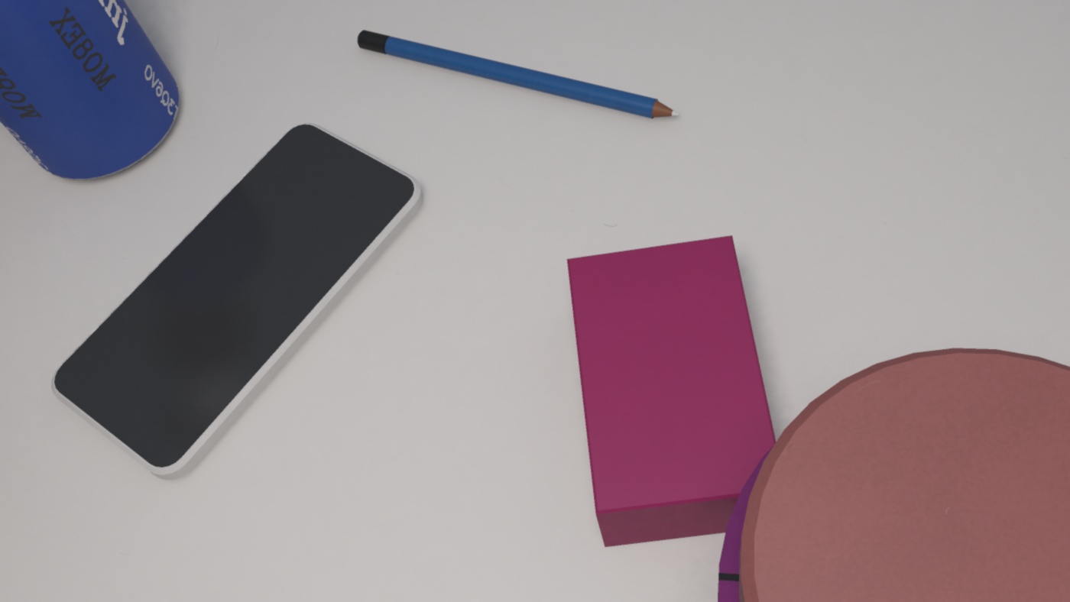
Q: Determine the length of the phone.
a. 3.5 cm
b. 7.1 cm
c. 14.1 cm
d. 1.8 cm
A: c
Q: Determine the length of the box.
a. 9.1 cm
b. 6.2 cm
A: a
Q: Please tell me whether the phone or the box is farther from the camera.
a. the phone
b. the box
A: a
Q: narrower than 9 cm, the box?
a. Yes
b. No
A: a
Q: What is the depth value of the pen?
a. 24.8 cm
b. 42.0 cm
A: b
